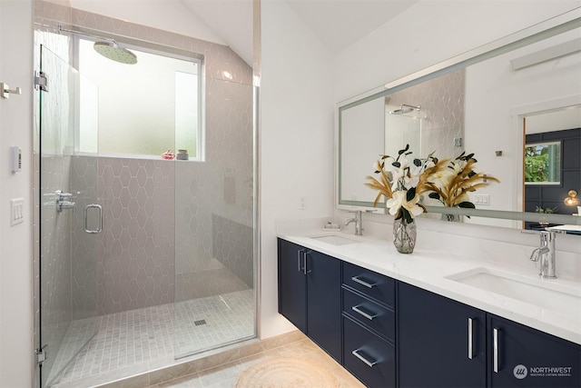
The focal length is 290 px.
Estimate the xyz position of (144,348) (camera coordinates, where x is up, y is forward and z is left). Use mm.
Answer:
(-1173, 2172, 1107)

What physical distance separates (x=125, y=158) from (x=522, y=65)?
2.97 meters

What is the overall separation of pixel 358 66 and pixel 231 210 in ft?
5.14

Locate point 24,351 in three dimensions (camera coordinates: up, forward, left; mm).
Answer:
(-836, 1522, 1414)

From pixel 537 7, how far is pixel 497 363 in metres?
1.55

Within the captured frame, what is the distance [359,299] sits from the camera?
5.12ft

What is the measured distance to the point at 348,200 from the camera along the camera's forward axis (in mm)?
2436

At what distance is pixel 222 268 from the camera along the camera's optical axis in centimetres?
235

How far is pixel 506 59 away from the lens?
141 centimetres

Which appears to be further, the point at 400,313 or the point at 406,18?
the point at 406,18

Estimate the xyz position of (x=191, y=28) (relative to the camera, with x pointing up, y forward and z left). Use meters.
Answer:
(1.68, 2.90, 1.01)

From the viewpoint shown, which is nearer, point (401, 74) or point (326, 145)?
point (401, 74)

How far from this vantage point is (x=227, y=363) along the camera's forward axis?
2.12 m

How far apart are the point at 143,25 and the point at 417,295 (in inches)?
125

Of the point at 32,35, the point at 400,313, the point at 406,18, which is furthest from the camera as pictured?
the point at 406,18

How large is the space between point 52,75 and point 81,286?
167 centimetres

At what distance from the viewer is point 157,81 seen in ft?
9.33

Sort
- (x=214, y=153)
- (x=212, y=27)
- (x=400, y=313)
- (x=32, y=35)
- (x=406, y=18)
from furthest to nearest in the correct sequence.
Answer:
(x=212, y=27), (x=214, y=153), (x=406, y=18), (x=32, y=35), (x=400, y=313)

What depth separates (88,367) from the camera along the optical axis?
1.95 metres

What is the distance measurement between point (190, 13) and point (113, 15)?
0.70 metres

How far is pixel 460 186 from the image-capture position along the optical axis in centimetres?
162

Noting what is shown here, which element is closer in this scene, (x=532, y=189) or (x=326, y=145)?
(x=532, y=189)

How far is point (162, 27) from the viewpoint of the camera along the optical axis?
2.79 metres
